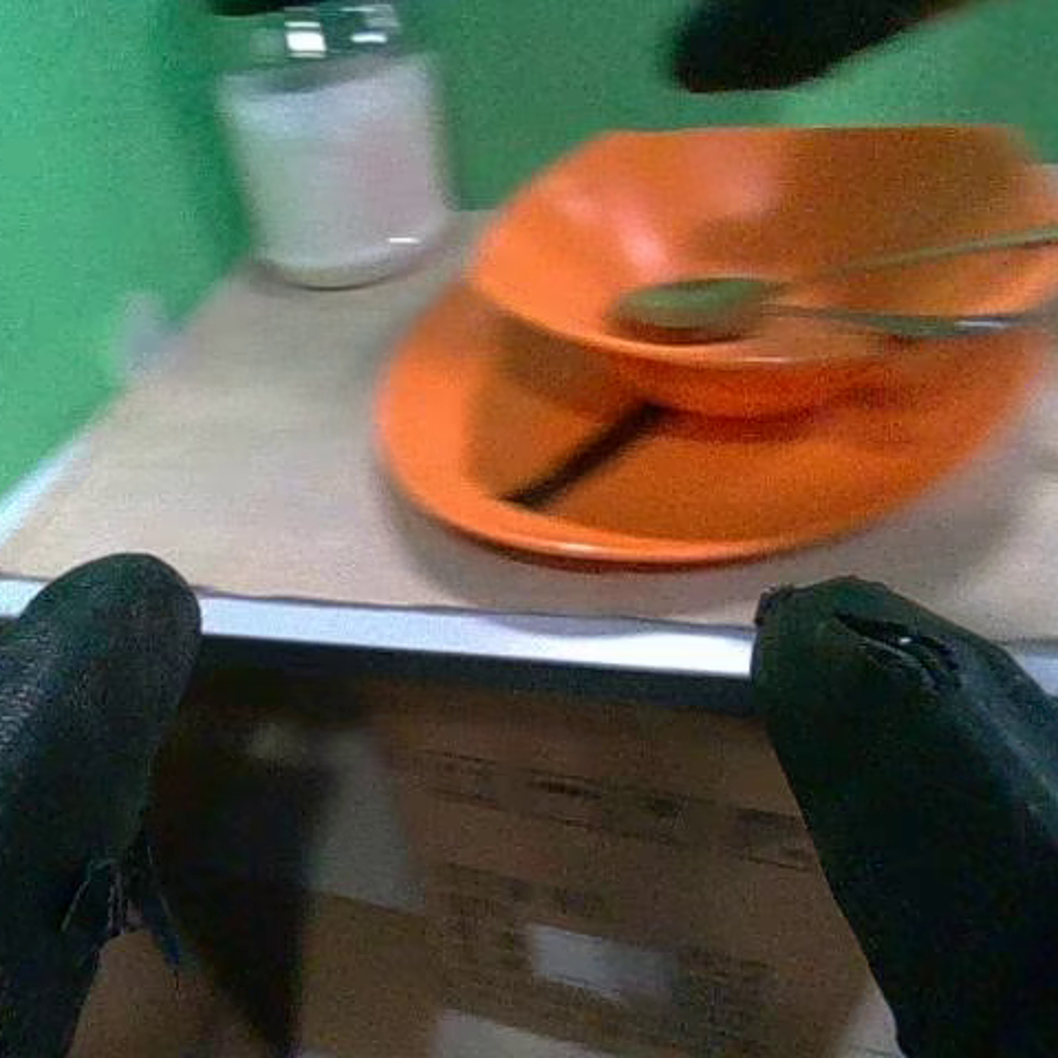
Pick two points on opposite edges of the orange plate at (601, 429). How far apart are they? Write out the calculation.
True size ≈ 19.0 cm
Endpoints: (377, 411), (961, 460)
Apparent size = sqrt((961 - 377)^2 + (460 - 411)^2) = 586 px
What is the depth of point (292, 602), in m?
0.29
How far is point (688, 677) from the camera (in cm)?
24.7
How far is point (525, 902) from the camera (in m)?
0.65
